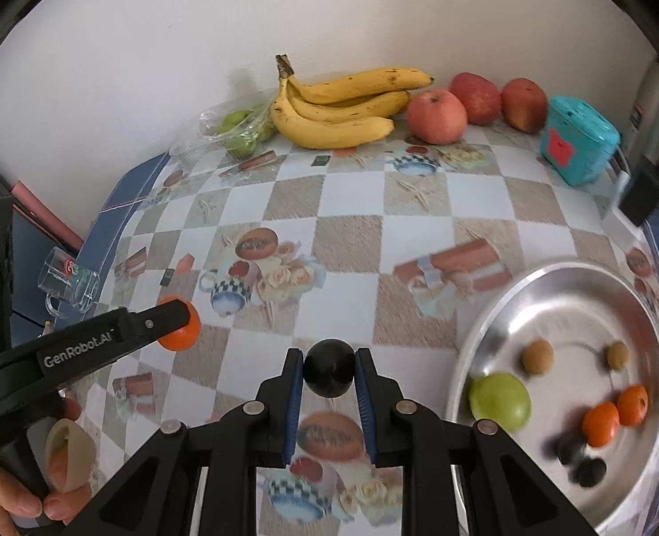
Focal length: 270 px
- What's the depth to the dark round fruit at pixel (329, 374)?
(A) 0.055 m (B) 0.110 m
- B
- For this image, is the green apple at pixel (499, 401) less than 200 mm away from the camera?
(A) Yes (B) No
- A
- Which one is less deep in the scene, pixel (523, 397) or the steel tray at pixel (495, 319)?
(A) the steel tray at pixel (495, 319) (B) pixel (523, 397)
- B
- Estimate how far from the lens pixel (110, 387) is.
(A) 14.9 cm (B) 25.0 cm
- B
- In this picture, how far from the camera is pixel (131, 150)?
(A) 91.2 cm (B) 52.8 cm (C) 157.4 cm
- B
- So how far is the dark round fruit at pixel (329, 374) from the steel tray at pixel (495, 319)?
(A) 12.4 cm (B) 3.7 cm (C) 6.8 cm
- A
